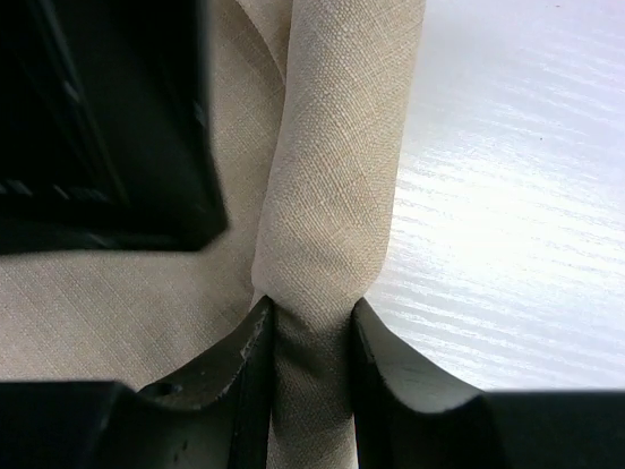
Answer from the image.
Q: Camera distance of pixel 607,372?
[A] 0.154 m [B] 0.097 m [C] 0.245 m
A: A
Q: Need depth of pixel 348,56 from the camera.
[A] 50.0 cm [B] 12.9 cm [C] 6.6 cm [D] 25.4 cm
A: B
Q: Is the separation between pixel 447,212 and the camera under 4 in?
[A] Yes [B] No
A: B
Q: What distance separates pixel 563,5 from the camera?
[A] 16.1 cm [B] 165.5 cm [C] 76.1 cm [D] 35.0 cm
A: A
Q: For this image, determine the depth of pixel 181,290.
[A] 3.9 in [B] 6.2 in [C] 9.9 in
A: B
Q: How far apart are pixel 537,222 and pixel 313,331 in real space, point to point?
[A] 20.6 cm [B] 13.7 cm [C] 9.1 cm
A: C
